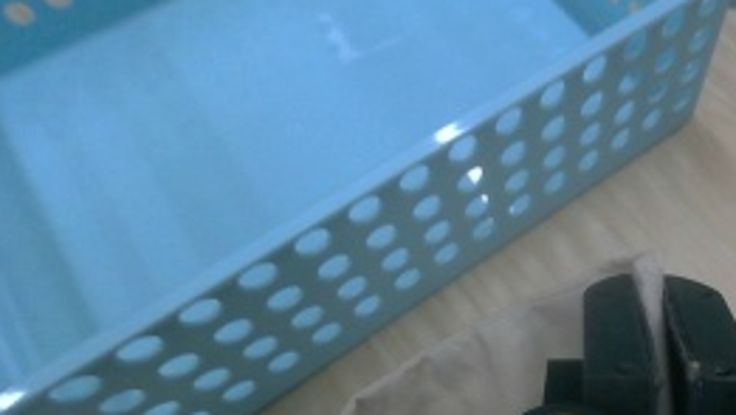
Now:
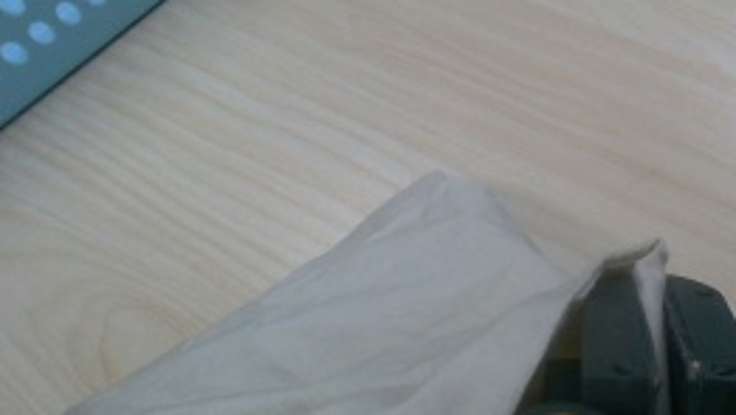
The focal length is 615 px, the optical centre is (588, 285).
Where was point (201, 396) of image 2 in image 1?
out of view
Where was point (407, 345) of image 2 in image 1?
out of view
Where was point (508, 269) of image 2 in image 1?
out of view
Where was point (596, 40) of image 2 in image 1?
out of view
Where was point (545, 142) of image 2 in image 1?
out of view
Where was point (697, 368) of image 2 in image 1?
on the gripper
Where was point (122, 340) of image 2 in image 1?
out of view
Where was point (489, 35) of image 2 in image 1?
out of view
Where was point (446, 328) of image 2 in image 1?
out of view
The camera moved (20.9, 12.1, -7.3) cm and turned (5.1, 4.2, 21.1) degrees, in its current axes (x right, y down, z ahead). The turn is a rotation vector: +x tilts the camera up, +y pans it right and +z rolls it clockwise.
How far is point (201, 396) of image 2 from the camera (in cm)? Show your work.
Same point in image 1: out of view, so can't triangulate
Depth ≈ 19.8 cm
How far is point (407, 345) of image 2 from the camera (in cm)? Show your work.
Same point in image 1: out of view, so can't triangulate
Depth ≈ 20.7 cm
